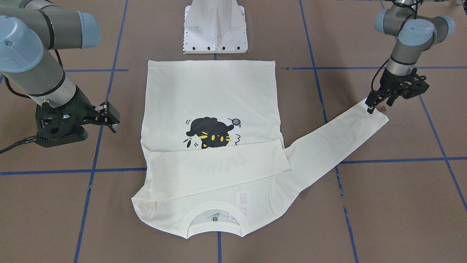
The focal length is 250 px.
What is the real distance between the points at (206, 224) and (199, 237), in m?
0.041
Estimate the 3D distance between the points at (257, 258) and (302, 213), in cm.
19.4
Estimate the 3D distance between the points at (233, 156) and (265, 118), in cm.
18.7
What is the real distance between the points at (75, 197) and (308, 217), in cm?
72.1
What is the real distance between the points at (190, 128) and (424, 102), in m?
0.903
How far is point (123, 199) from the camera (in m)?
0.779
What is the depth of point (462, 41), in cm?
113.1
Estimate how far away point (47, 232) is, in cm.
72.9
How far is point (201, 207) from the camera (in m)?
0.774
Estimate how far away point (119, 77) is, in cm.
96.4
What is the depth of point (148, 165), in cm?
81.2
